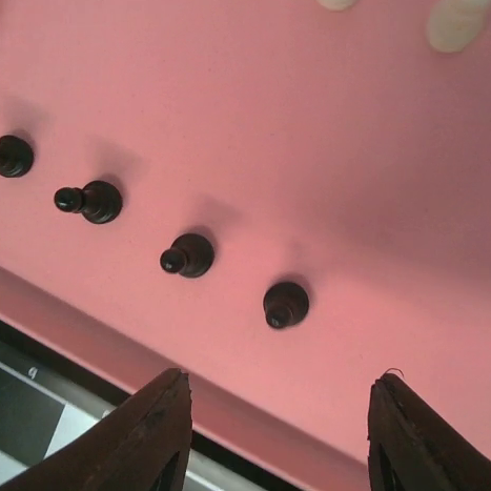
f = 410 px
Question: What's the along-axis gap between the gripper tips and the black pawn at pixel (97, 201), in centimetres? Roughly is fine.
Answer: 6 cm ahead.

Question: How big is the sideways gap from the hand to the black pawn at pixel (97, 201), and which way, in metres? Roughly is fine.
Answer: 0.06 m to the left.

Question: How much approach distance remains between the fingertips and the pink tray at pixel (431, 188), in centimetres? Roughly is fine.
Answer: I'd say 6 cm.

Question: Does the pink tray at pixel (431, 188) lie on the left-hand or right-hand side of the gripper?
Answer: Going by the photo, right.

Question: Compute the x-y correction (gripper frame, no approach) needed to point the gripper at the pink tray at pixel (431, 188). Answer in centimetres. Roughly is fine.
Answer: Go 5 cm to the right and 3 cm up.

